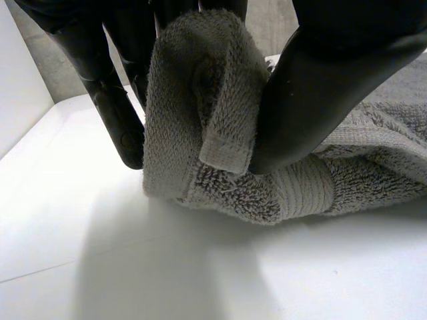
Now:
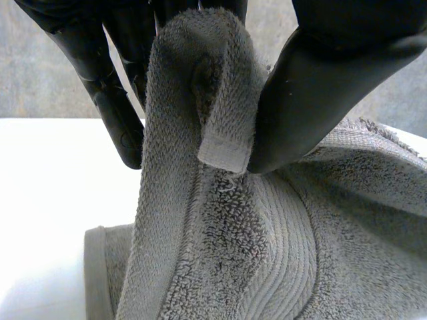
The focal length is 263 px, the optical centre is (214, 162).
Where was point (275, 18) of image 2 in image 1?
out of view
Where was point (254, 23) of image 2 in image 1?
out of view
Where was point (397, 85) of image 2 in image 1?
out of view
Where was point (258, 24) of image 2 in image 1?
out of view
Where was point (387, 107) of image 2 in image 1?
out of view
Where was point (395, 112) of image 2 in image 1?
out of view
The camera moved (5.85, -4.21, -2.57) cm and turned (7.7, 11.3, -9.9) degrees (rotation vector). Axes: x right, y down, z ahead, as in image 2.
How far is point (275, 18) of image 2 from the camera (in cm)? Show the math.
Same point in image 1: out of view, so can't triangulate
Depth: about 70.4 cm
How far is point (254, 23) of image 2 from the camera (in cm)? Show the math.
Same point in image 1: out of view, so can't triangulate
Depth: about 69.3 cm
